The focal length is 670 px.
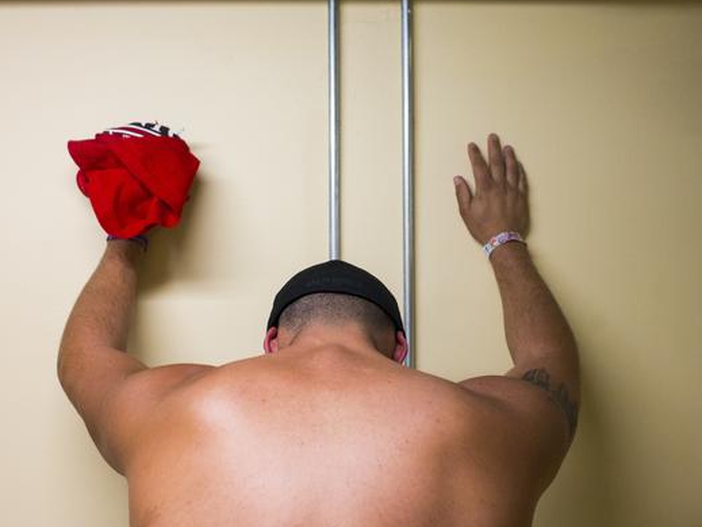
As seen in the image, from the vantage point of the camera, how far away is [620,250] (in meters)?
1.30

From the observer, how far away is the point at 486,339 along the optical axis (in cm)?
127

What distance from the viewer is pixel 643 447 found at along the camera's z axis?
128cm

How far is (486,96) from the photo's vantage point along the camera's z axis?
1287 millimetres

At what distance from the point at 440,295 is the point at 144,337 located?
56 centimetres

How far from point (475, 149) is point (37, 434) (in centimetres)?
97

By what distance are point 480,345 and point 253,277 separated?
0.45m

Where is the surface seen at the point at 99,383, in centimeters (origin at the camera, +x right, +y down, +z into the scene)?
(-37, 18, 97)

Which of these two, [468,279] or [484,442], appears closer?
[484,442]

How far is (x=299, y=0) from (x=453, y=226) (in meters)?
0.51

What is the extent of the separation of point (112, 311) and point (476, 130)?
74 cm

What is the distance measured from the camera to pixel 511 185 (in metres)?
1.26

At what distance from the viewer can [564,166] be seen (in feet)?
4.24

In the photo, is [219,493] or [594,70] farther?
[594,70]

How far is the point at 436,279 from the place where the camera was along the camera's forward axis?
126 centimetres

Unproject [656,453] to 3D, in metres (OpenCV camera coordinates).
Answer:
(0.58, 0.36, 1.28)

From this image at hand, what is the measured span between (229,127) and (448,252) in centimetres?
47

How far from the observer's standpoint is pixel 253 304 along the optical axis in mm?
1238

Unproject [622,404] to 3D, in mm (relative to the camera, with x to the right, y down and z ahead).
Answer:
(519, 270, 1284)

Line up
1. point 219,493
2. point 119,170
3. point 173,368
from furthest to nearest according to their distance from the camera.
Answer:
point 119,170
point 173,368
point 219,493

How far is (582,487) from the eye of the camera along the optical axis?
4.14 ft

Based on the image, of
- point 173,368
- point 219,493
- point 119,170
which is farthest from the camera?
point 119,170
